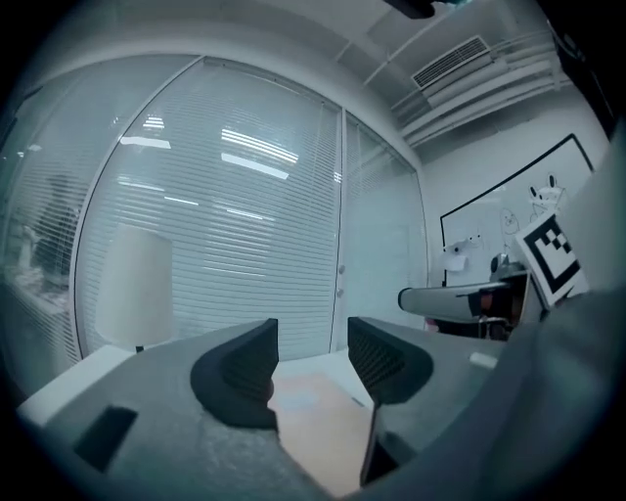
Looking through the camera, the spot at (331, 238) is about 27.3 inches away.
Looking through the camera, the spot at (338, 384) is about 14.6 inches away.
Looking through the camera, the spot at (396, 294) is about 35.2 inches away.
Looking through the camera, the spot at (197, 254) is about 16.7 inches away.
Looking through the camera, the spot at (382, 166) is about 41.0 inches away.
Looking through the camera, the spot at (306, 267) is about 24.3 inches away.
